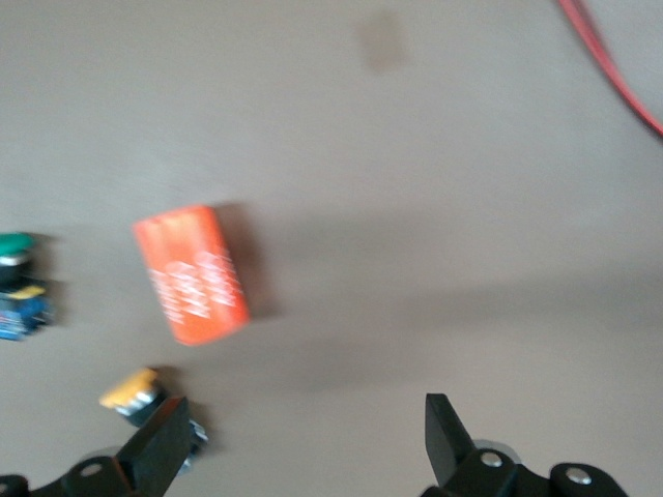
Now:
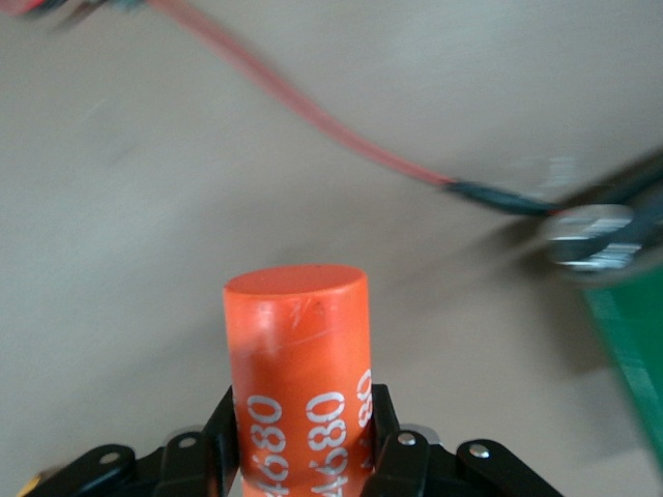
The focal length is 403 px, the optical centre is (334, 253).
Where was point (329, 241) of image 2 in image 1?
[580, 220]
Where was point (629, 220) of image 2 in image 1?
out of view
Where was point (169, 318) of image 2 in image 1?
[364, 249]
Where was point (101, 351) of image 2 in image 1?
[274, 262]
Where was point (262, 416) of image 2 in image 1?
moved
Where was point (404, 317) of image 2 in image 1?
[625, 326]
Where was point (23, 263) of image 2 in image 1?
[238, 147]
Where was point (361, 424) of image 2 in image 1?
moved
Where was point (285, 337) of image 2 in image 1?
moved
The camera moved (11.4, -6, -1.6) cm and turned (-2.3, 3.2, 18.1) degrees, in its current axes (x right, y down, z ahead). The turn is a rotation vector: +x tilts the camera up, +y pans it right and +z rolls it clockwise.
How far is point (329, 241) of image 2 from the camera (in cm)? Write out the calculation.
Same point in image 1: (580, 220)
Lens distortion: small
With the camera's turn undone = (580, 220) rotated by (2.3, -3.2, -18.1) degrees = (528, 135)
Shift in x = 528 - 329 = 199 px
Pixels from centre = 528 - 334 = 194 px
Depth = (focal length × move right - pixels from centre × move ahead) / shift = (403 × 11.4 - 194 × (-1.6)) / 199 = (4594.2 - (-310.4)) / 199 = 4904.6 / 199 = 24.6 cm
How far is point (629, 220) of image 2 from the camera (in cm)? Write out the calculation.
Same point in image 1: out of view, so can't triangulate
Estimated depth ≈ 16.5 cm
